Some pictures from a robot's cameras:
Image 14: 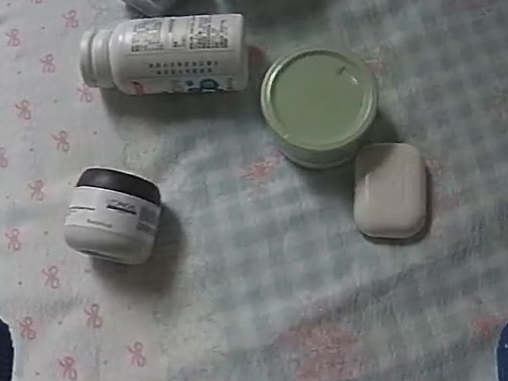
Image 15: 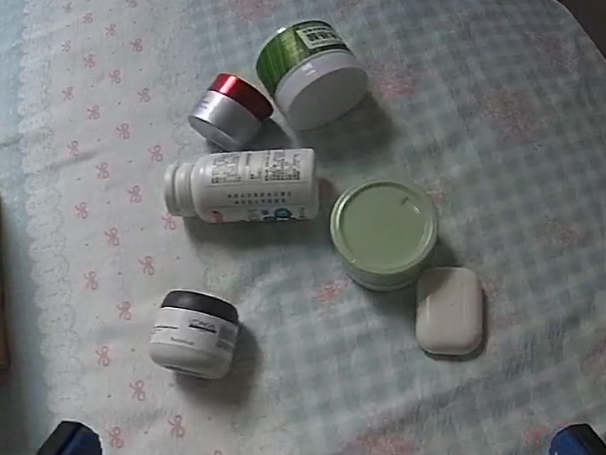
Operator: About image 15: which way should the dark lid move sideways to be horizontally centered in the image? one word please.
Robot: right
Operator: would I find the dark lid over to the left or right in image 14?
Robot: left
